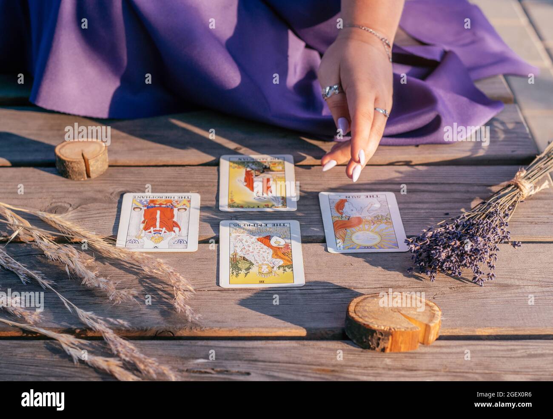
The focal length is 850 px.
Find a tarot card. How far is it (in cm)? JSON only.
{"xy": [260, 254], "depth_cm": 74.6}
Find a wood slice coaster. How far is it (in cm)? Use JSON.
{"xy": [392, 323], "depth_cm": 66.7}
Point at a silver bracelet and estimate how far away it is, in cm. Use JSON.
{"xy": [377, 36], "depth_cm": 83.0}
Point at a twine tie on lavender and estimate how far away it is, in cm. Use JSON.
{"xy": [525, 185], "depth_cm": 78.3}
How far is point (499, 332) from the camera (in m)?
0.70
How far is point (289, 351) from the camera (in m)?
0.68
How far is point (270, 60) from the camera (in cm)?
89.2
